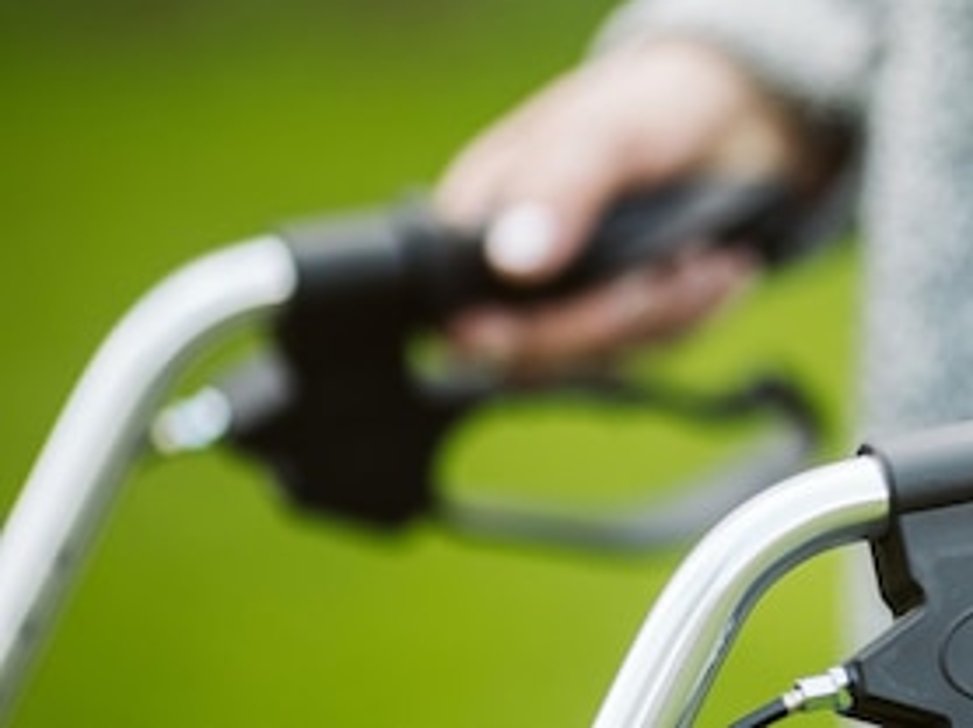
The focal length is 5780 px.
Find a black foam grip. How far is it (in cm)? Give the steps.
Location: (607, 243)
Endpoints: (418, 278), (785, 204)
Span in pixels = √((785 − 418)² + (278 − 204)²) = 374 px
Actual span ≈ 11.5 cm
Distance from the camera = focal length × actual span ÷ span in pixels = 5780 × 11.5 ÷ 374 = 177.7 cm
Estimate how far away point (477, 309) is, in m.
1.729
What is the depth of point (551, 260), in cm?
174.2
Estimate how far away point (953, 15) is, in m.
1.689
